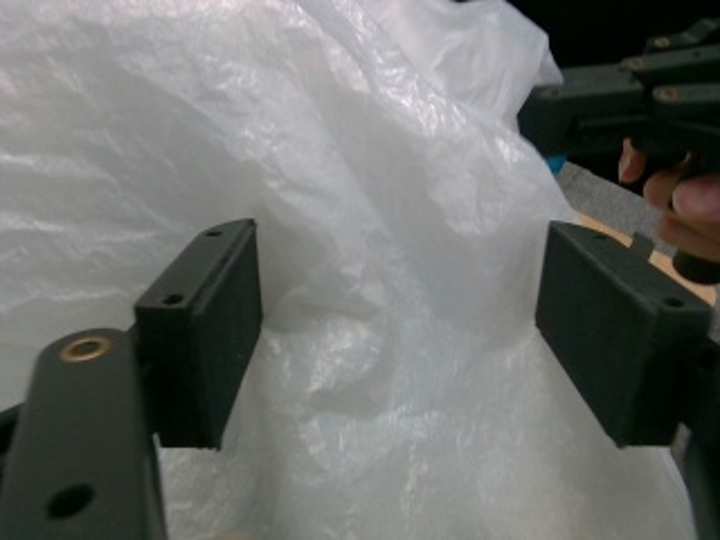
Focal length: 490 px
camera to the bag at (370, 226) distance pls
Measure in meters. about 0.122 meters
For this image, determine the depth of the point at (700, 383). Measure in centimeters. about 7.0 centimeters
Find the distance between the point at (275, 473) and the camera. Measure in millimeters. about 109 millimeters
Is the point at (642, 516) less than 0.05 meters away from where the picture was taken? no
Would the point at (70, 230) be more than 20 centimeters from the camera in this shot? no
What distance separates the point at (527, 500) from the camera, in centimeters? about 10.6 centimeters
